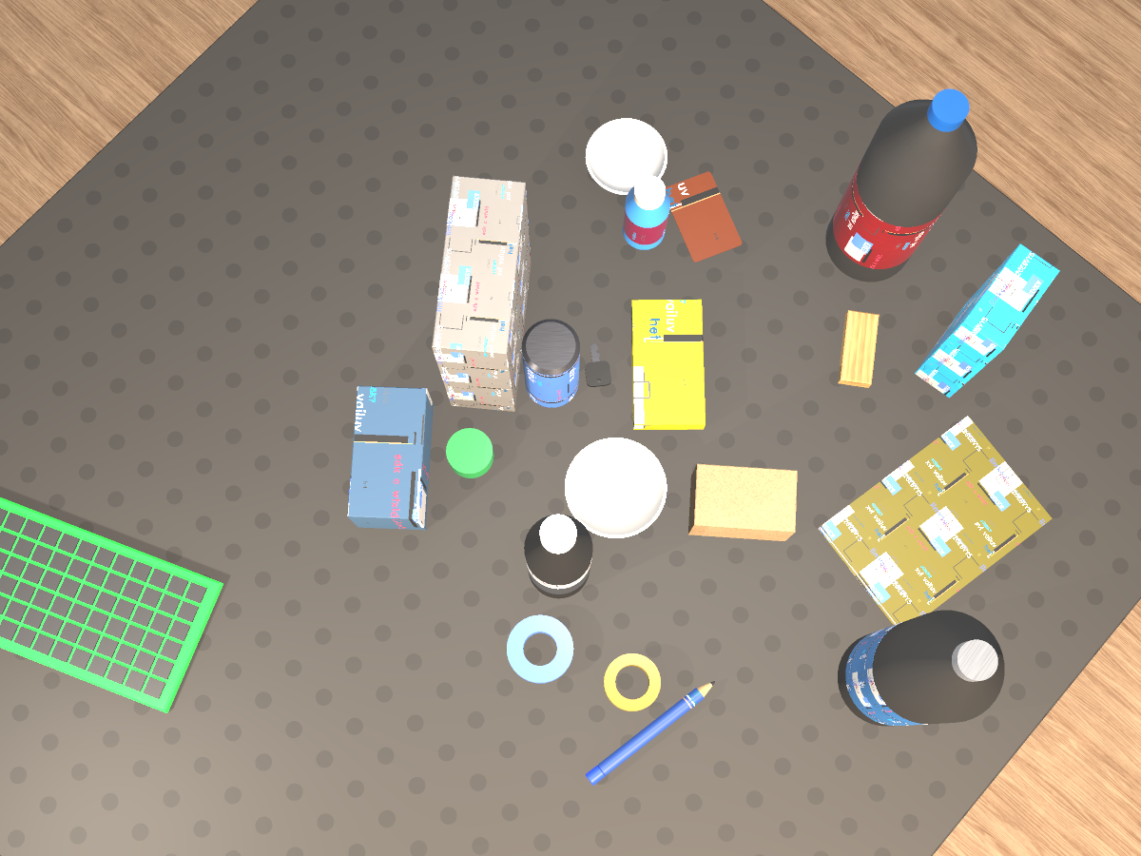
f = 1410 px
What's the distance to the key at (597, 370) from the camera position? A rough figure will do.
1.4 m.

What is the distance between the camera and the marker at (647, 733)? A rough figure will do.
1.3 m.

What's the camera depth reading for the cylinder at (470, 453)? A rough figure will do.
1.4 m.

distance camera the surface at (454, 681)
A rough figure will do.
1.3 m.

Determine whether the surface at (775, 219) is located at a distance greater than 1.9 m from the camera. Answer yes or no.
No.

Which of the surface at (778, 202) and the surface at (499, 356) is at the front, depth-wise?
The surface at (499, 356).

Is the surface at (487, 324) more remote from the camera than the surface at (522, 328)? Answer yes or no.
No.

